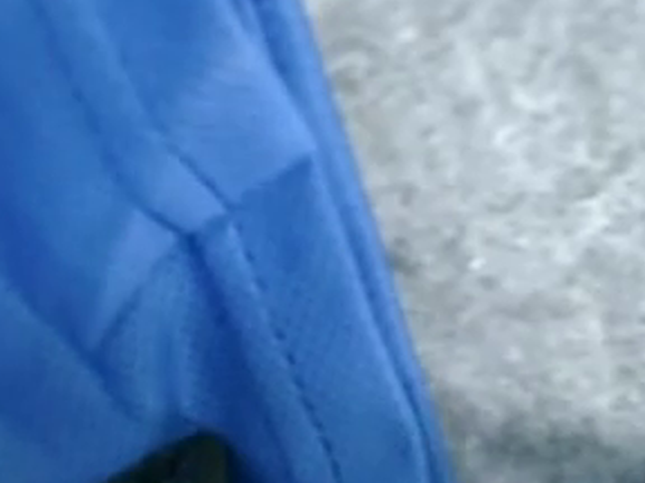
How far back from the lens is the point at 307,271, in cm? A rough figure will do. 11cm.
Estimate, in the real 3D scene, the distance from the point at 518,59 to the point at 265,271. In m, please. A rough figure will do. 0.03m.
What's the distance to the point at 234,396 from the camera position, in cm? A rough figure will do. 11cm.
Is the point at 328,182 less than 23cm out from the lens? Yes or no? Yes.
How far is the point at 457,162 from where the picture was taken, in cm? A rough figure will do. 11cm.
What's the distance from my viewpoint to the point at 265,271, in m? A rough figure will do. 0.10m.
